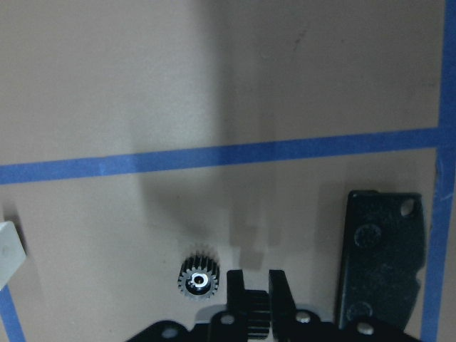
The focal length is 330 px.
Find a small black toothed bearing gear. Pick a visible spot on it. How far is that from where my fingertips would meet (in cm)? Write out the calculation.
Where the fingertips would meet: at (255, 290), depth ~ 16.0 cm
Small black toothed bearing gear: at (198, 278), depth ~ 17.7 cm
Forward = object depth - fingertip depth = 17.7 - 16.0 = 1.7 cm
Right of the fingertips ~ -2.9 cm
Down from the fingertips ~ -0.1 cm
Straight-line distance = sqrt(forward**2 + right**2 + down**2) = sqrt(1.7**2 + (-2.9)**2 + (-0.1)**2) = 3.4 cm
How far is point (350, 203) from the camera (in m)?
0.162
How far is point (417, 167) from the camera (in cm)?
16.5
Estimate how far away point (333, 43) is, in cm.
14.9
